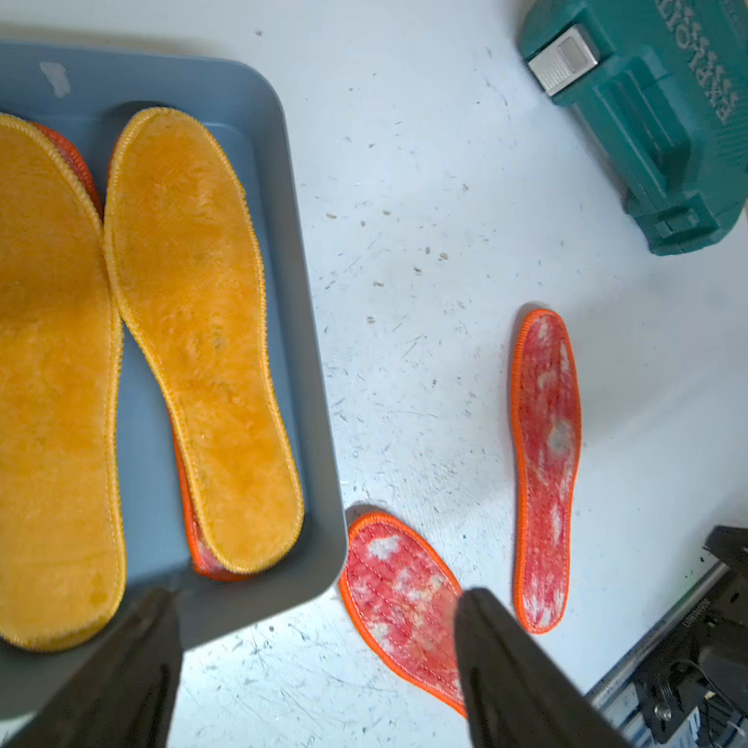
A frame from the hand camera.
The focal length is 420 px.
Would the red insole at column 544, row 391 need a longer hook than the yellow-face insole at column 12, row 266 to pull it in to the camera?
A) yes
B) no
A)
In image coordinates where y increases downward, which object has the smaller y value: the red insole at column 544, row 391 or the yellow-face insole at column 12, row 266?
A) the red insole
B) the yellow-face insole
B)
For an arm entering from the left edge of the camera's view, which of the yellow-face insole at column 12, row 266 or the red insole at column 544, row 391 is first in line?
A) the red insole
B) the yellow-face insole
B)
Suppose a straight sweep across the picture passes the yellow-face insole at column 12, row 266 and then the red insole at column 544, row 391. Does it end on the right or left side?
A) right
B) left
A)
